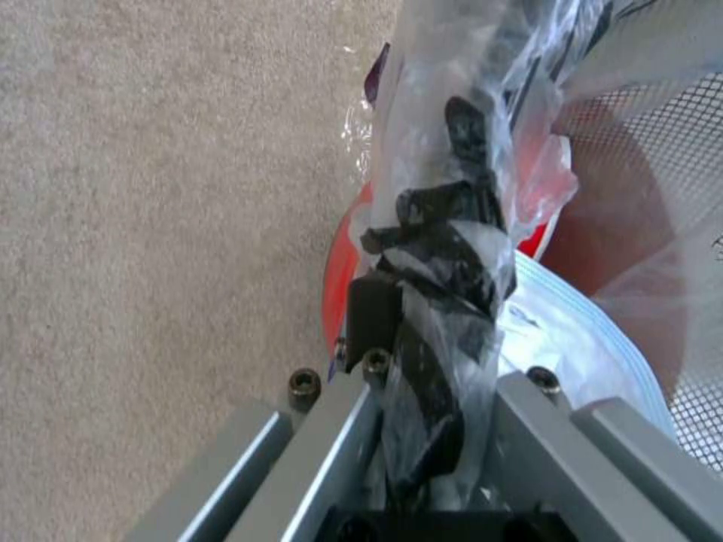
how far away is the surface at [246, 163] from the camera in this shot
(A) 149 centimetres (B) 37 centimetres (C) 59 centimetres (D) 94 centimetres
(B) 37 centimetres
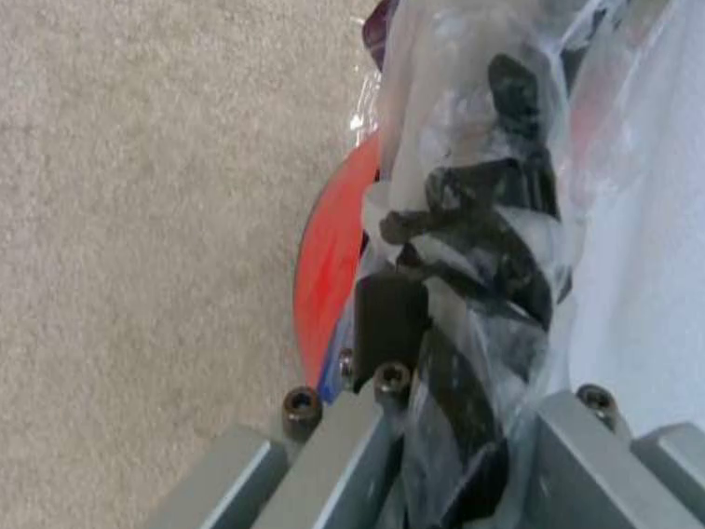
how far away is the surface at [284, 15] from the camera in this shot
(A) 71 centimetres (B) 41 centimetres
(B) 41 centimetres
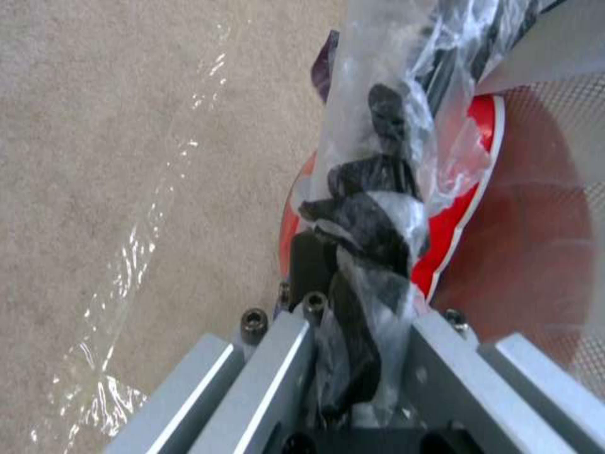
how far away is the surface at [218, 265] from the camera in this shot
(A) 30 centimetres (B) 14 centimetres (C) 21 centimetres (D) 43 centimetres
(D) 43 centimetres
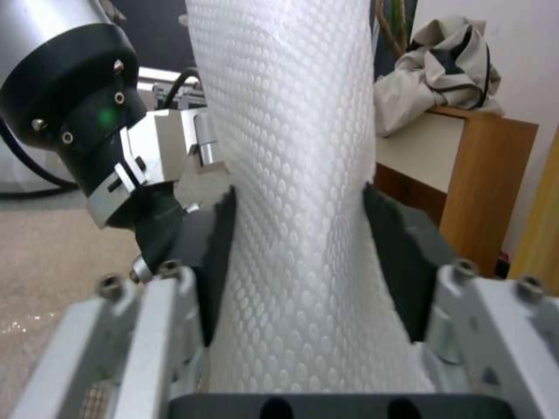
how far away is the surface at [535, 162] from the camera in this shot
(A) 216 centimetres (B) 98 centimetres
(B) 98 centimetres
